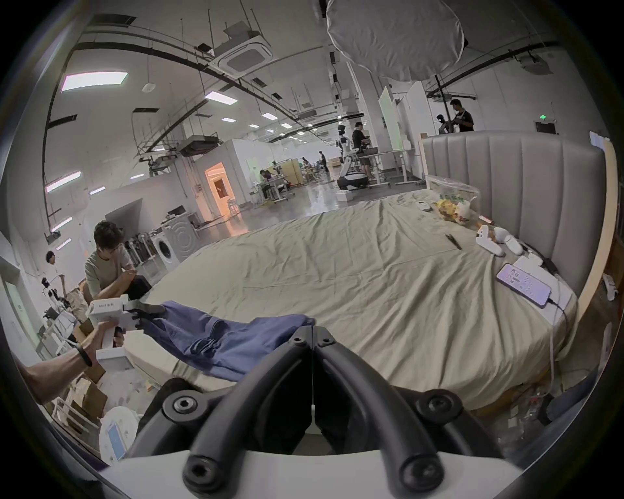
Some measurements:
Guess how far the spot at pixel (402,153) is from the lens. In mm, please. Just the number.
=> 3377
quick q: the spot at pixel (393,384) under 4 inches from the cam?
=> no
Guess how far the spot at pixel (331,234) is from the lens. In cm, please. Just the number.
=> 84.5
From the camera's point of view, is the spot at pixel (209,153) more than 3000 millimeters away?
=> yes
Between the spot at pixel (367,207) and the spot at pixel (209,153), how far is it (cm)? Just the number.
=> 817.0
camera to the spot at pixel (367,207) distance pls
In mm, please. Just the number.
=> 1052
